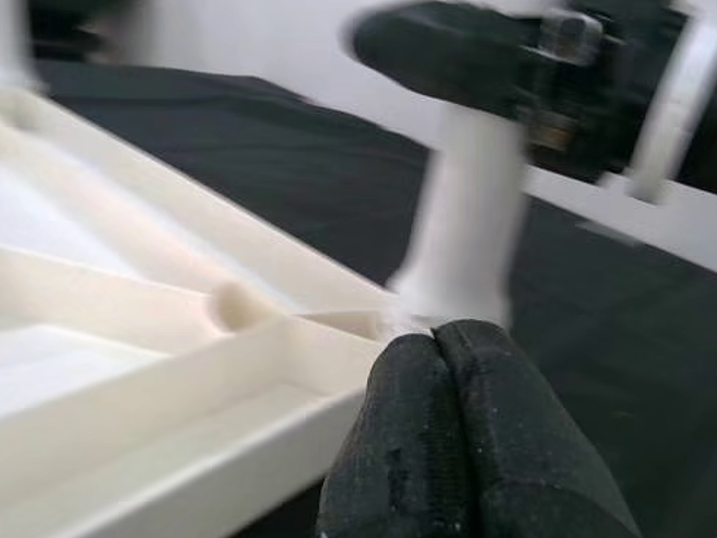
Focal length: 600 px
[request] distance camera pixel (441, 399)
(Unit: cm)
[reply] 7.2 centimetres.
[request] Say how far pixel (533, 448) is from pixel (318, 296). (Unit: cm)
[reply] 21.3 centimetres.
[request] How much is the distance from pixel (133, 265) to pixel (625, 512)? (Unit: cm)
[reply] 29.5 centimetres.
